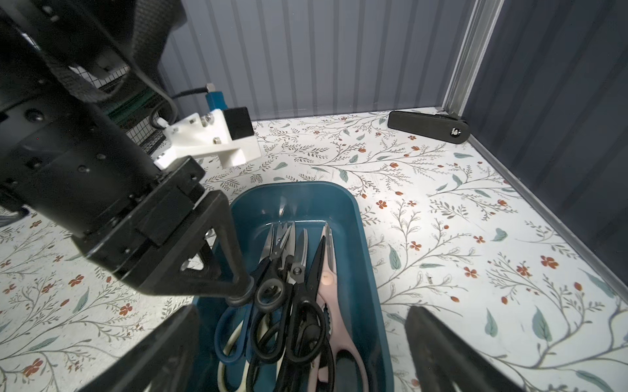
* **distance camera to the steel-bladed scissors seen at [300, 287]:** 9.4 inches
* **camera-to-spot at pixel [96, 88] distance:** 4.3 inches
* **the spot at pixel [398, 217] vs the spot at pixel [387, 101] nearer camera:** the spot at pixel [398, 217]
* **which farther the spot at pixel [538, 367] vs the spot at pixel [385, 53]:** the spot at pixel [385, 53]
* **range the spot at pixel [398, 217] to the spot at pixel [385, 53]:** 15.6 inches
